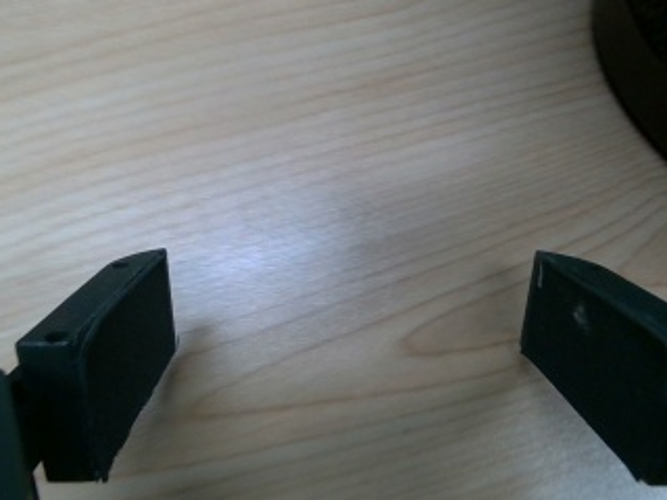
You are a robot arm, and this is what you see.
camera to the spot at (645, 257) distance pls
Estimated at 4.8in.
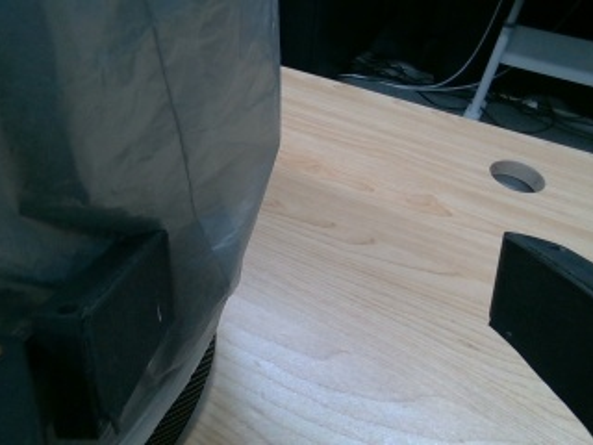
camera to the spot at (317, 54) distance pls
Estimated at 60.1in.
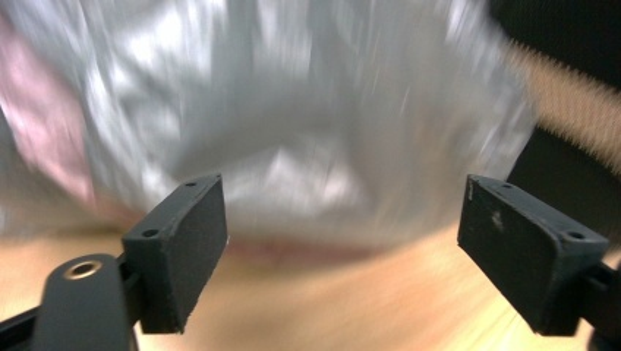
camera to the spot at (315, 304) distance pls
Estimated at 7.6in.
